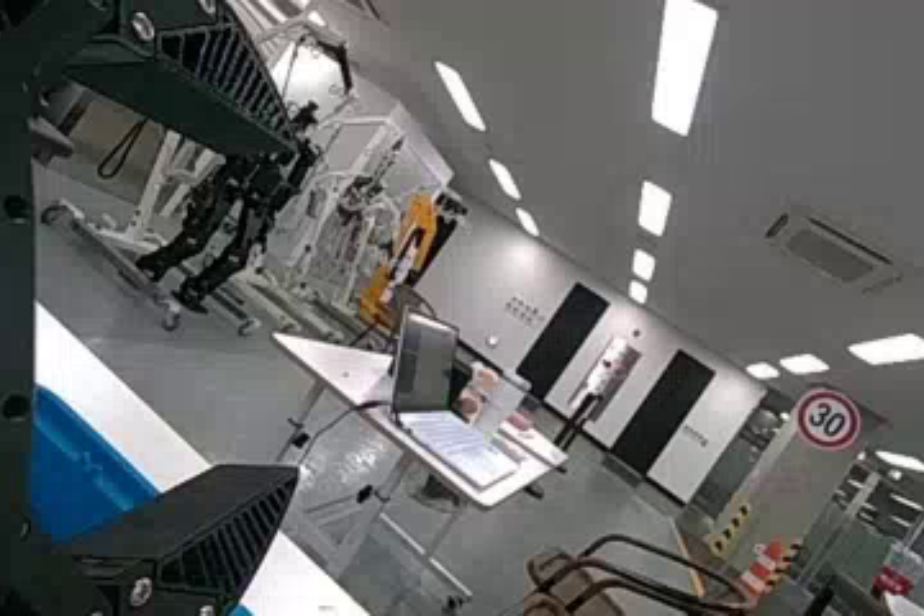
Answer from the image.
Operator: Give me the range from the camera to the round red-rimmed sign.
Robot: approx. 431 centimetres
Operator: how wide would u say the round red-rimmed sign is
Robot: approx. 48 centimetres
